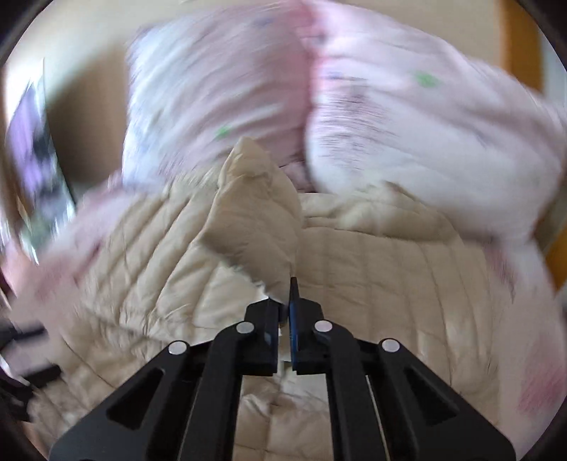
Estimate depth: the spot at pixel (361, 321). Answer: 0.176 m, roughly.
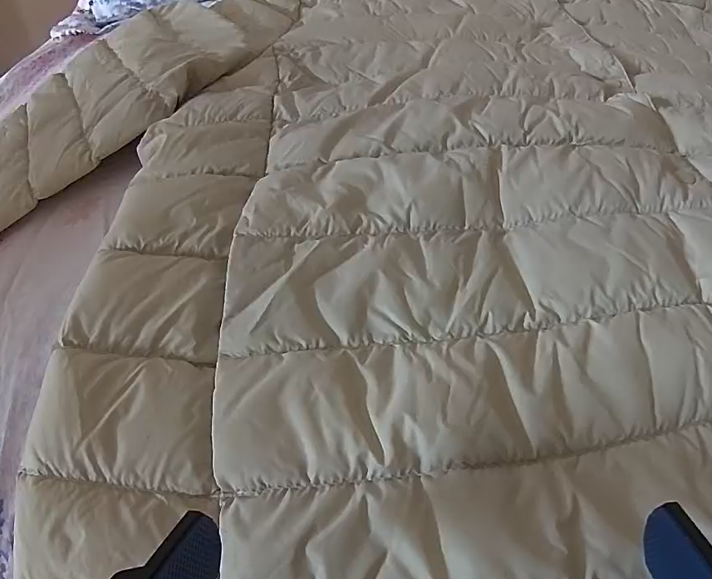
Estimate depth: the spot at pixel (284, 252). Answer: 0.191 m, roughly.
